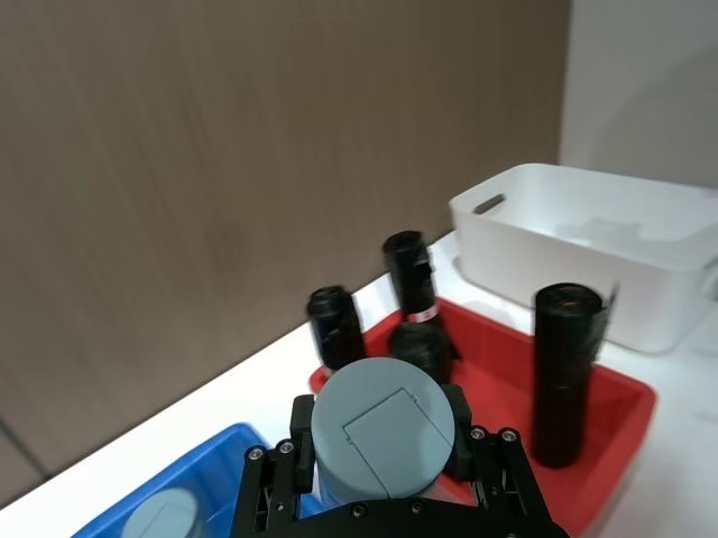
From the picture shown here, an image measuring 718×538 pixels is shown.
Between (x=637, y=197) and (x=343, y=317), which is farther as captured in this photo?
(x=637, y=197)

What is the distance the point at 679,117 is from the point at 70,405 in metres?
0.97

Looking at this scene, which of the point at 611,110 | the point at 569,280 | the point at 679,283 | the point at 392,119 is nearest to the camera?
the point at 679,283

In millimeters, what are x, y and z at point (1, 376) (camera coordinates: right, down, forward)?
(-318, 99, 387)

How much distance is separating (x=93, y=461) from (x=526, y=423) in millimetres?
439

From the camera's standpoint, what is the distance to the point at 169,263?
460 mm

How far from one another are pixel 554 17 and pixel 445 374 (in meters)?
0.75

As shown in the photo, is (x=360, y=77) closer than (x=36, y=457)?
No

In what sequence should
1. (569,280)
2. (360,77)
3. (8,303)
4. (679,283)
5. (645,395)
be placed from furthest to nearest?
(360,77) → (569,280) → (679,283) → (8,303) → (645,395)

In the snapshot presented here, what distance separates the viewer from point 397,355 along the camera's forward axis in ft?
0.94

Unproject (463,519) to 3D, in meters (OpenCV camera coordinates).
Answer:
(0.028, 0.071, 0.122)

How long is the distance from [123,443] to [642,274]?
21.94 inches

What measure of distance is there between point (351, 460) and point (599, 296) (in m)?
0.24

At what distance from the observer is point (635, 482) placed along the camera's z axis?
0.36 metres

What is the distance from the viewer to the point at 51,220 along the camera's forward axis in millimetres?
379

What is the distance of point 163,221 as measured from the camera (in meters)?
0.44

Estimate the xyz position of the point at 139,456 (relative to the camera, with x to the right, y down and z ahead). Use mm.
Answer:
(-229, 199, 452)

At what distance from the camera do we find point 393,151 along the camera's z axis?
0.62 metres

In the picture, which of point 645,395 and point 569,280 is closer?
point 645,395

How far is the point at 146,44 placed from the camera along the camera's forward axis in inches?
15.33

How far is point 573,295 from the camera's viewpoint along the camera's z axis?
0.31m

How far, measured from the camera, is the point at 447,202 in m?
0.74

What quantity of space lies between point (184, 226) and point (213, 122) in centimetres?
11.1
